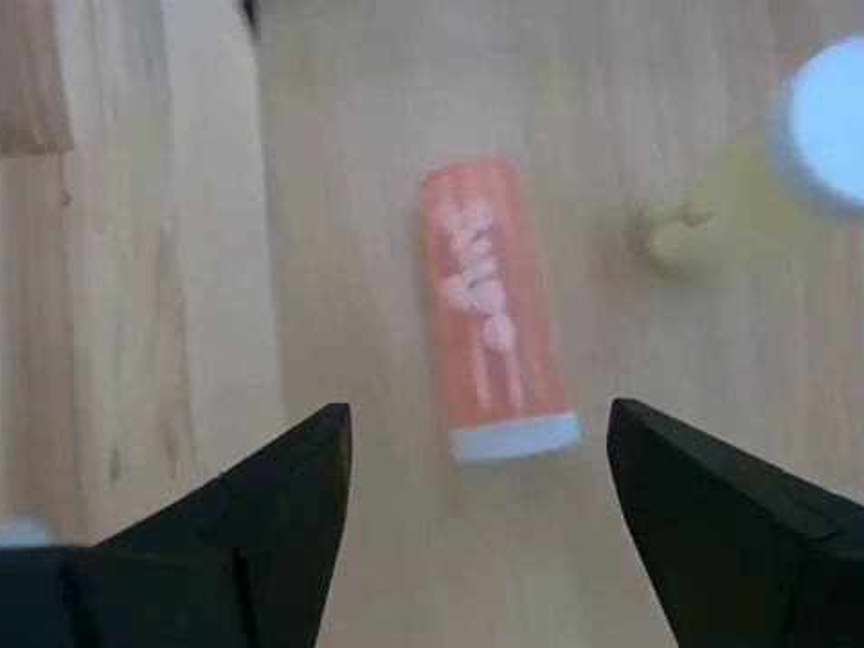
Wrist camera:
- lateral offset of the pale yellow bottle at x=825, y=153 from the gripper fingers in millimetres? A rough figure will do.
- right by 47 mm
- lateral offset of the orange bottle at x=494, y=333 from the gripper fingers in millimetres? A rough figure will do.
- right by 5 mm
- To aim the TCP right at the pale yellow bottle at x=825, y=153, is that up or down in the image?
- up
- The orange bottle at x=494, y=333 — how far ahead of the fingertips along the approach axis in millimetres? A rough figure will do.
- 35 mm
